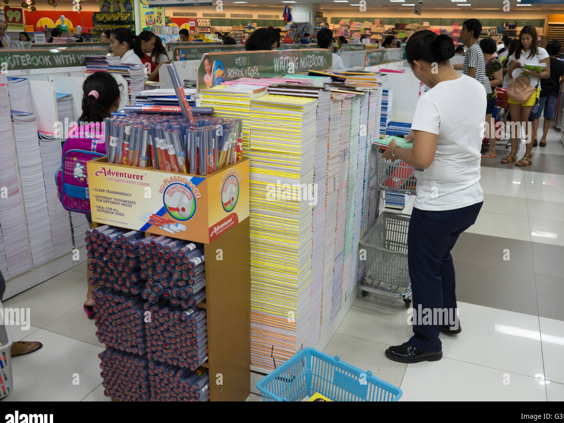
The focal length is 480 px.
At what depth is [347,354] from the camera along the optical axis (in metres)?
2.88

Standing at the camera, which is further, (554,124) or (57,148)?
(554,124)

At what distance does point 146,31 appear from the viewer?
593 centimetres

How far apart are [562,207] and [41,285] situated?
17.8 ft

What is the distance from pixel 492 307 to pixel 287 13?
45.2ft

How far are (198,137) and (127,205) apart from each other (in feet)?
1.44

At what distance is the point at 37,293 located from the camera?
358 cm

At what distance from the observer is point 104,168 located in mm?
2065

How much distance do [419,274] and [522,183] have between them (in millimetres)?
4542

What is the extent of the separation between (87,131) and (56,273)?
1.53m

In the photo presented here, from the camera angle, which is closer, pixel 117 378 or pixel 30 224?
pixel 117 378

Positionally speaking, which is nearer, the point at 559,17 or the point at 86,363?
the point at 86,363

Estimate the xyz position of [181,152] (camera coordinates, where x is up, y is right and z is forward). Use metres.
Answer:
(0.24, -0.41, 1.94)

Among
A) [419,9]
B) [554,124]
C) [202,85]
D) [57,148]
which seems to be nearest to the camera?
[202,85]

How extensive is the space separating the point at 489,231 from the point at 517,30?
21.7 m

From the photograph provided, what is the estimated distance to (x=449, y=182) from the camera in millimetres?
2460

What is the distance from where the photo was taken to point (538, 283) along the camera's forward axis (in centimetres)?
376

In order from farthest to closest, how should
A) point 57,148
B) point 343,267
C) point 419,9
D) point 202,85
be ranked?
point 419,9 → point 57,148 → point 343,267 → point 202,85

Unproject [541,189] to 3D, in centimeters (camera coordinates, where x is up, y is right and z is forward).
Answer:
(28, 337, 613)

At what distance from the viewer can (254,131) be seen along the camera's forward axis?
2.22m

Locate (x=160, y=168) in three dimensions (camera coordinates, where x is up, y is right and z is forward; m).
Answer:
(0.18, -0.51, 2.00)

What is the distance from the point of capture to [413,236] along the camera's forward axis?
2.64 meters

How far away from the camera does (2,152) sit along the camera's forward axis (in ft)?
11.0
